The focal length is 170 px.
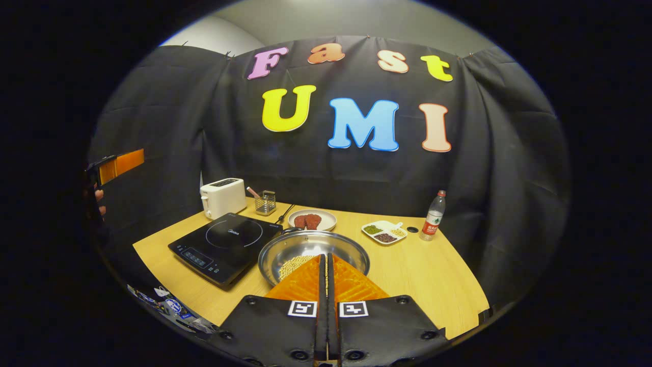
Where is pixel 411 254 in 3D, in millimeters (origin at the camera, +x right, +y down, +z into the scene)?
(289, 261, 468)

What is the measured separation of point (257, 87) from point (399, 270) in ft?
4.211

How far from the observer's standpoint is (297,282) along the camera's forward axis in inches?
3.75

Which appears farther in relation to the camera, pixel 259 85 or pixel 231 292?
pixel 259 85

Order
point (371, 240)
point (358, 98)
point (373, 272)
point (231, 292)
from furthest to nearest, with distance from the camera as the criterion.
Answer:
point (358, 98) > point (371, 240) > point (373, 272) > point (231, 292)

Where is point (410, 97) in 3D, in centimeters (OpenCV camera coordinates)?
(44.4, -54.6, 66.3)

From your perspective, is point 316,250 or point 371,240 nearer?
point 316,250

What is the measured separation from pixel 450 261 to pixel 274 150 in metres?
1.031

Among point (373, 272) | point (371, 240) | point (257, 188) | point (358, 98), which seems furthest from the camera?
point (257, 188)

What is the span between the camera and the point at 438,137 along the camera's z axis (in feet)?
2.206

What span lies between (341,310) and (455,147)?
0.953 m

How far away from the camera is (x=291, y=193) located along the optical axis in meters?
0.931

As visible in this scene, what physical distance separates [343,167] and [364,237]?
16.42 inches

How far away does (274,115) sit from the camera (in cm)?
83.3

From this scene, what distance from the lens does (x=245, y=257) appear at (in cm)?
35.6

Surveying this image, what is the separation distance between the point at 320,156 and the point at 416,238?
64.1 cm

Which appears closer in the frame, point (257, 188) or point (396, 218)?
point (396, 218)

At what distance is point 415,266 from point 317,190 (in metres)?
0.650

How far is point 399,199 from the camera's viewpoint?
799 millimetres

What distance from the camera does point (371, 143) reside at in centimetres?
77.3

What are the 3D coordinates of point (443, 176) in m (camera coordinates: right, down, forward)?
(0.616, -0.068, 0.706)

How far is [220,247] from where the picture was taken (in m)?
0.364

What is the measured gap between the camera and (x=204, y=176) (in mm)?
1045
